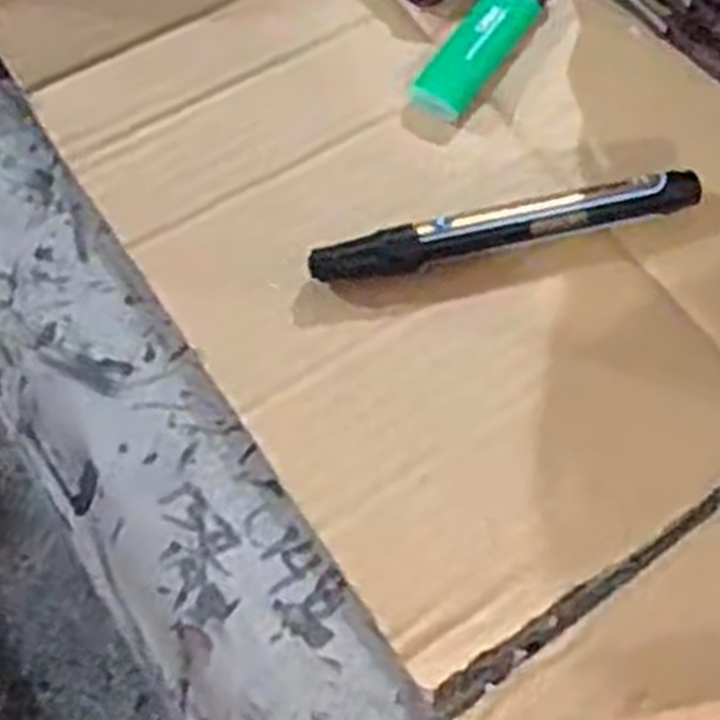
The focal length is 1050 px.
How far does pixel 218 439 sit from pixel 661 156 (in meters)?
0.20

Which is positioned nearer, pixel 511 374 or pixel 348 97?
pixel 511 374

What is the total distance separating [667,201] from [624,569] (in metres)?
0.13

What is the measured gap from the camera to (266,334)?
13.97 inches

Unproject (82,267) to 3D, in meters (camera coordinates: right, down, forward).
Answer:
(-0.097, -0.033, 0.377)

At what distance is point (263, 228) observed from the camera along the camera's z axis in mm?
376

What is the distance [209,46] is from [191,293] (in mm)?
111

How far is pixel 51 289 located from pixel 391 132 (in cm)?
13.6

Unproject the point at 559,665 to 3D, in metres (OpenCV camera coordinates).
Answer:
(0.056, 0.085, 0.305)

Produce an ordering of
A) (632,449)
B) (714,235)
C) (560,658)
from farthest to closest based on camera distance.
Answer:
(714,235) → (632,449) → (560,658)

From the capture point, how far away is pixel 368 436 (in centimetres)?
34.1

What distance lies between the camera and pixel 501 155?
39.2 cm

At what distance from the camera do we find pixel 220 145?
394 mm

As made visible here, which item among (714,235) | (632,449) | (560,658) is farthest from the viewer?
(714,235)

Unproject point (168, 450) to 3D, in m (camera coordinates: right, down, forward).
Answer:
(-0.060, 0.028, 0.343)

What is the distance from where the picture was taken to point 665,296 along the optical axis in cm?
36.9

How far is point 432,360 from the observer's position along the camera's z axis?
1.160 feet

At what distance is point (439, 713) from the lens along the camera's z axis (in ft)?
1.00

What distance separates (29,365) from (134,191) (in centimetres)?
7.3

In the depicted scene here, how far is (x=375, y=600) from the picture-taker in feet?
1.03

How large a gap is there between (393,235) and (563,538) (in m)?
0.12

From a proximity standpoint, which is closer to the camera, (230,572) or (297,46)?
(230,572)

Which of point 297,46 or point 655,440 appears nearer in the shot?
point 655,440
